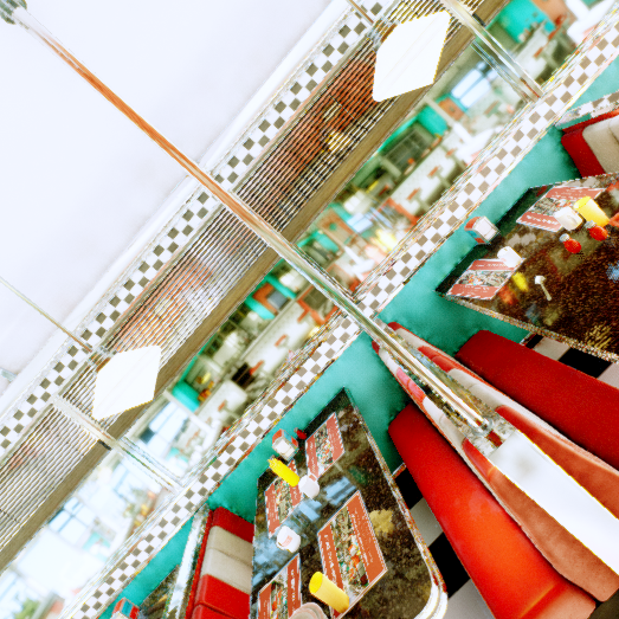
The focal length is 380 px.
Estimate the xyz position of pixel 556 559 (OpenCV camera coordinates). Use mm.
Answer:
(874, 883, 1486)

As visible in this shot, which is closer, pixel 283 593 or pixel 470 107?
pixel 283 593

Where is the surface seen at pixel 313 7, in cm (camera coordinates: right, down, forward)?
(2, -198, 235)

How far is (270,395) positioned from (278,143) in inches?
73.8

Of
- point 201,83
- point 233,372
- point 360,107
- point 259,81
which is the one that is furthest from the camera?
point 233,372

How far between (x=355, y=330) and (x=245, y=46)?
6.83 feet

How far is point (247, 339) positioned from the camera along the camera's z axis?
9.51ft

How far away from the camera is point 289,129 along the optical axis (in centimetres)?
258

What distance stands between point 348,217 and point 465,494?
72.9 inches

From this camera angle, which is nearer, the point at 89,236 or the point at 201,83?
the point at 201,83

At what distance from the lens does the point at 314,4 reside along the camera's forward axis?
2.34 metres

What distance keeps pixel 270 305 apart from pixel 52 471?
2.11m

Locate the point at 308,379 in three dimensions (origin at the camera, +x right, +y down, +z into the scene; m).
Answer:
(-0.02, 0.53, 2.97)

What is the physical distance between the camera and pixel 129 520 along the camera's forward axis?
10.2 ft

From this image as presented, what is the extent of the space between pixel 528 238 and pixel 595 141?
865 mm

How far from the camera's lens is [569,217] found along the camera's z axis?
6.69ft

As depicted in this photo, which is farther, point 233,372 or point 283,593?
point 233,372

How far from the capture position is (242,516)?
3.15 metres

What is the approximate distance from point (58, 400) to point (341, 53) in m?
3.27

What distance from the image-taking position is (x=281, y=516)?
2.43m

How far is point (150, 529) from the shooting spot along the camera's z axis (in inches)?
121

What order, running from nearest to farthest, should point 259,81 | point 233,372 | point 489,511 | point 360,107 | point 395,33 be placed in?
point 395,33 → point 489,511 → point 259,81 → point 360,107 → point 233,372

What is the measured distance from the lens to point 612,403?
72.0 inches
